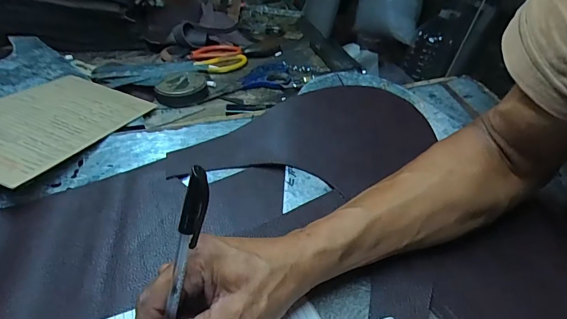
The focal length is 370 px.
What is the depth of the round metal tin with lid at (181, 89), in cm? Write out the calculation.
Opposite edges: (154, 94), (207, 85)
Actual span across the line of sight ≈ 8.2 cm
Span in pixels = sqrt((207 - 154)^2 + (94 - 85)^2) = 54 px
Depth = focal length * actual span / span in pixels = 370 * 8.2 / 54 = 56.2 cm
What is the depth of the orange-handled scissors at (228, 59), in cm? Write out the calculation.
Opposite edges: (192, 51), (277, 51)
Actual span across the line of sight ≈ 15.7 cm
Span in pixels = 277 - 192 = 85 px
Depth = focal length * actual span / span in pixels = 370 * 15.7 / 85 = 68.3 cm
